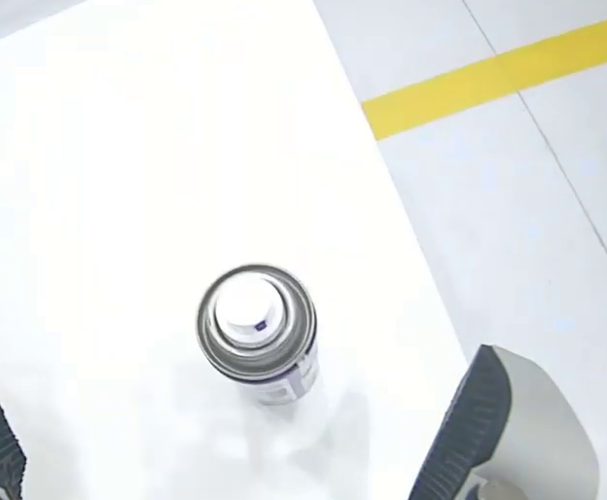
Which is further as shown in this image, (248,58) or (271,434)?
(248,58)

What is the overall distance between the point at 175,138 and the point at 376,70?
887 mm

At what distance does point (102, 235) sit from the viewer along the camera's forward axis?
289 millimetres

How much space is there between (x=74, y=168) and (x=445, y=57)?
980mm

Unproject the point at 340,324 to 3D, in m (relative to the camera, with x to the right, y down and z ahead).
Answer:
(0.018, 0.044, 0.262)

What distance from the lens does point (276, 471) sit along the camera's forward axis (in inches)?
9.22

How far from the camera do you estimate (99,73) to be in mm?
334

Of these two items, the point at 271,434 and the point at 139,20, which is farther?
the point at 139,20

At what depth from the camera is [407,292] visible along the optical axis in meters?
0.267

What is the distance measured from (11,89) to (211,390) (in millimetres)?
268

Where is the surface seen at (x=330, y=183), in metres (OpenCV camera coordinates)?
(0.013, -0.036, 0.293)

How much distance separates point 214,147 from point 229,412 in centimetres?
16.5

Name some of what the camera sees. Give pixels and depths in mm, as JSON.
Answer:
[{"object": "spray can", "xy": [259, 338], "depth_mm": 156}]

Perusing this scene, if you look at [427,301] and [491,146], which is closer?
[427,301]

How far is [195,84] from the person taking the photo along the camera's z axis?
32.4 cm

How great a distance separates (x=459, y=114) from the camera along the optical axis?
3.425 ft

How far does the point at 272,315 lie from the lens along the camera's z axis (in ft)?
0.501

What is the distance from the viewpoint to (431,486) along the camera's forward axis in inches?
3.61
